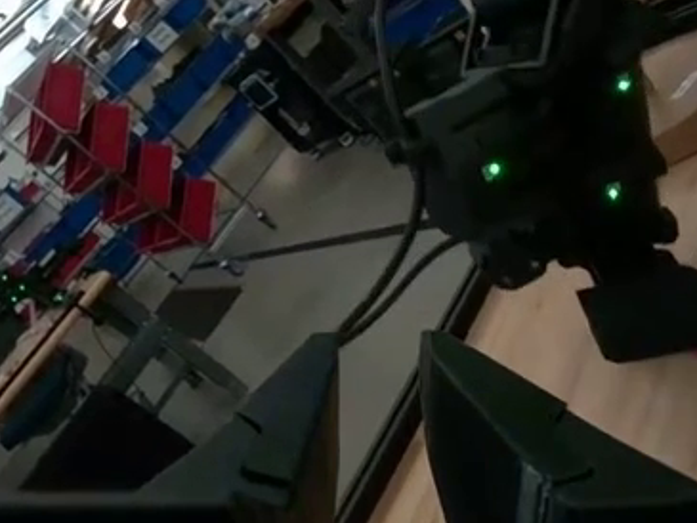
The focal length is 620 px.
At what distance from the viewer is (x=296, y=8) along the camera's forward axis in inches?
140.09

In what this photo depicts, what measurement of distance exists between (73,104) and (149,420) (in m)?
2.119

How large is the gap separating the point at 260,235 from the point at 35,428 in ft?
6.209

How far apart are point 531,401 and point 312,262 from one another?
327.5 cm

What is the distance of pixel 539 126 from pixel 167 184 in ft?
11.879

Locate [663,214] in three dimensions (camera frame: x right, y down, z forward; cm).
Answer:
(18.0, -2.7, 36.2)

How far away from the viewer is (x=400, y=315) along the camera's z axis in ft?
7.957

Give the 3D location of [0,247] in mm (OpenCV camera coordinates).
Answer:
(-2859, -117, 4904)

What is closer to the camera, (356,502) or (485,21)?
(485,21)

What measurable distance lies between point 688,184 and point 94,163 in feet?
11.792

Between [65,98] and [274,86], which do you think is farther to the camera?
[274,86]

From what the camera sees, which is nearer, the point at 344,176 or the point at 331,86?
the point at 331,86

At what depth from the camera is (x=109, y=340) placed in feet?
9.422

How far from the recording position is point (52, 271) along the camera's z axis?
2.748 m

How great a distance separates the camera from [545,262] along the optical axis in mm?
368

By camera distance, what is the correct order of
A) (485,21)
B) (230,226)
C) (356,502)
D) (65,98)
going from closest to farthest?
(485,21) → (356,502) → (65,98) → (230,226)

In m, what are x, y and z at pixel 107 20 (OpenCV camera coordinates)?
(-2.064, -2.071, 5.139)

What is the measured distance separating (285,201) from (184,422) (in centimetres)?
190.2

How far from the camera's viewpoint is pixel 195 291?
4.347m

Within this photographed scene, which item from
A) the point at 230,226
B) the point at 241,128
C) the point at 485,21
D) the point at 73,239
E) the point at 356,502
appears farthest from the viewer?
the point at 241,128

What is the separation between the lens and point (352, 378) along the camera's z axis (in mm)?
2369

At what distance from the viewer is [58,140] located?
3.596m

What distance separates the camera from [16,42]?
5.062m
